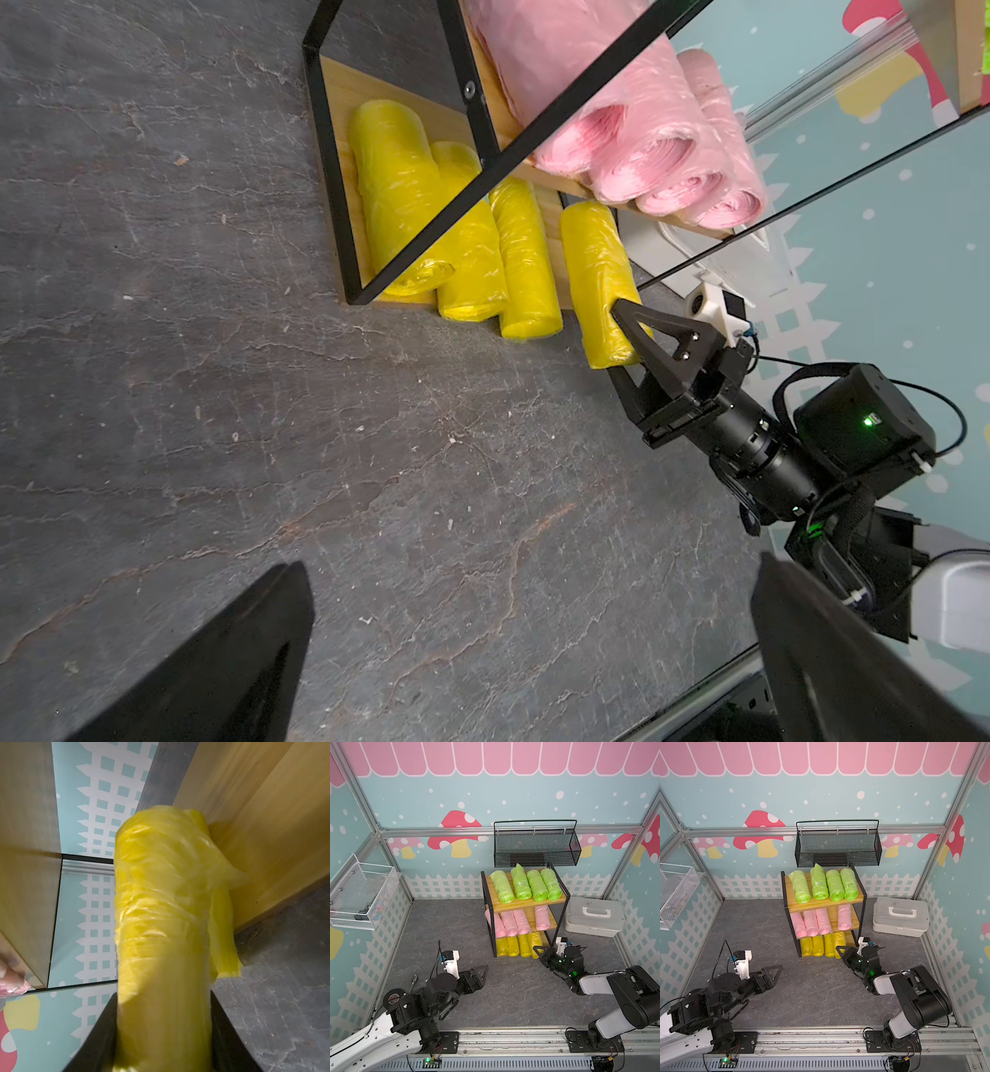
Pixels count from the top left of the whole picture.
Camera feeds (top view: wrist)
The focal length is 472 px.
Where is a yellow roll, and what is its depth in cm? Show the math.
Location: (597, 268)
Edge pixels: (571, 291), (633, 277)
Size in pixels = √((633 - 571)² + (291 - 277)²) = 64 px
Actual size ≈ 5.1 cm
Distance from the camera = focal length · actual size / size in pixels = 472 · 5.1 / 64 = 37.6 cm
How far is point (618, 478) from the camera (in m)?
0.461
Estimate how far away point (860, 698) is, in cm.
6.2
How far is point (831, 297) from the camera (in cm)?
70.7
